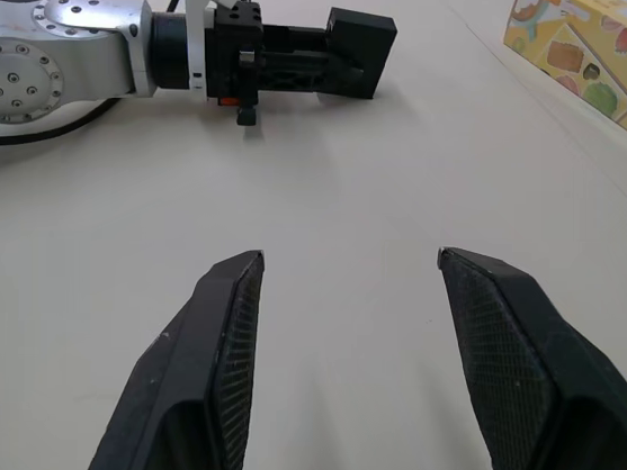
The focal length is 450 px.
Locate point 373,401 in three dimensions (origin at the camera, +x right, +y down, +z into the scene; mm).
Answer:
(25, 69, 185)

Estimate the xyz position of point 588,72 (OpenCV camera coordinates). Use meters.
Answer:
(0.203, -0.120, 0.324)

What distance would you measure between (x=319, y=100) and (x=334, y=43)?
0.04 meters

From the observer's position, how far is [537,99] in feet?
1.11

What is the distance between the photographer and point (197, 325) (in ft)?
0.23

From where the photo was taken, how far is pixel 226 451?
6.6 cm

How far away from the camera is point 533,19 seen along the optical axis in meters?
0.36

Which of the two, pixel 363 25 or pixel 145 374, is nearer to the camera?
pixel 145 374

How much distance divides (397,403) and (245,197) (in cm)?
13.7

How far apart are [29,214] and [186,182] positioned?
86 mm

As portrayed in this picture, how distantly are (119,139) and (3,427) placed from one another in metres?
0.18

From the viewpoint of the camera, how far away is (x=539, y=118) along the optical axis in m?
0.32

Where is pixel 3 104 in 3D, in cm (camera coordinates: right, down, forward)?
(-17.6, -7.5, 24.6)

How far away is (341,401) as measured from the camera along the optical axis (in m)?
0.18

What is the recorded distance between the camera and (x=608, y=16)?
0.990 ft

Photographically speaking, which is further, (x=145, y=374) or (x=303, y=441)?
(x=303, y=441)

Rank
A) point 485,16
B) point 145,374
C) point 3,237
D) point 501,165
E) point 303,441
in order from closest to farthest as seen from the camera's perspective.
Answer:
point 145,374, point 303,441, point 3,237, point 501,165, point 485,16

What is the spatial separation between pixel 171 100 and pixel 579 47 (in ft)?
0.99

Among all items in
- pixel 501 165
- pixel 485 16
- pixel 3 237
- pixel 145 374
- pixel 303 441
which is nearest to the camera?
pixel 145 374

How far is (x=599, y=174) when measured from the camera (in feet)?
0.94

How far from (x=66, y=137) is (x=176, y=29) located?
0.329 feet

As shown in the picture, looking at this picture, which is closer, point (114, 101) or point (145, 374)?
point (145, 374)

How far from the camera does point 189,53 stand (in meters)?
0.26
